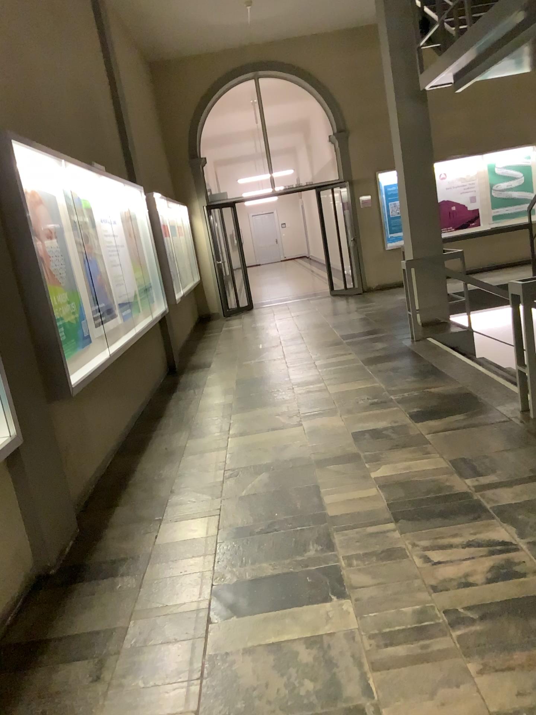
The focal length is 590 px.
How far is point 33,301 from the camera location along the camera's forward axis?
3188mm

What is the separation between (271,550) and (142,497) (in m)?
1.15

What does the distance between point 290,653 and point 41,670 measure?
3.13 ft

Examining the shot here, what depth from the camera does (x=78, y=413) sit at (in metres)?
3.68

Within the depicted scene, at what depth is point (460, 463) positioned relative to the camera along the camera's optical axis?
3369 millimetres

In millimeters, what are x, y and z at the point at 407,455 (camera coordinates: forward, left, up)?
(3611, -859, -643)

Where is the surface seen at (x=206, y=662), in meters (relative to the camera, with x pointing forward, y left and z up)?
(2.12, 0.21, -1.12)

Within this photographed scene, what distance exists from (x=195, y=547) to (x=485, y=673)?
58.7 inches

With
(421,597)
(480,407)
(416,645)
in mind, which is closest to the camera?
(416,645)

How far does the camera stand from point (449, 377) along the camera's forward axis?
4.93 metres

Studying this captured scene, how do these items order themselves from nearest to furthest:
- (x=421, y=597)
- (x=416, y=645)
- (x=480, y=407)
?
1. (x=416, y=645)
2. (x=421, y=597)
3. (x=480, y=407)

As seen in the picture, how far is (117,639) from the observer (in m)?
2.34

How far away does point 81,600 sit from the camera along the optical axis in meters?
2.66

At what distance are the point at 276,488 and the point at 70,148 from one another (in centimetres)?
332

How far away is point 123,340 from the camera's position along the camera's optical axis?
4.73 m

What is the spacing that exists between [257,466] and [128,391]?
1617 millimetres

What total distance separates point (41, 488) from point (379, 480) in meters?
1.81

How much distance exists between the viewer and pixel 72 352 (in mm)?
3906

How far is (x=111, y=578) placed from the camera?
2787 millimetres

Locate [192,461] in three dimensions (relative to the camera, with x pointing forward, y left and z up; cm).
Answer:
(411, 51, -77)

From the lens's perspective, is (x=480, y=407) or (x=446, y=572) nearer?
(x=446, y=572)
